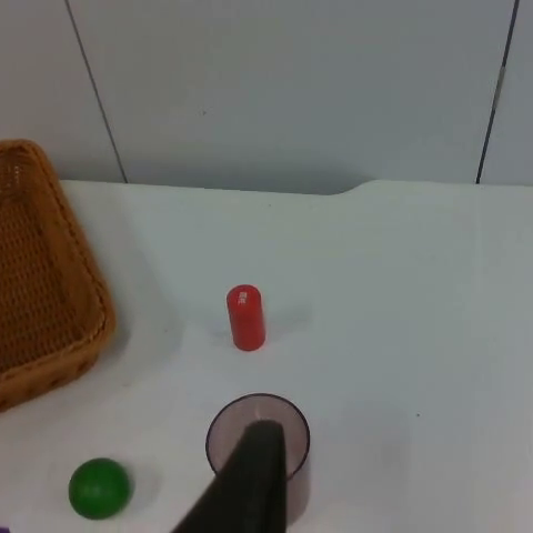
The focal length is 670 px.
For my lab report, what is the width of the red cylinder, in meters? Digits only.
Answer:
0.028
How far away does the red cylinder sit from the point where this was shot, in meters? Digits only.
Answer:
0.565
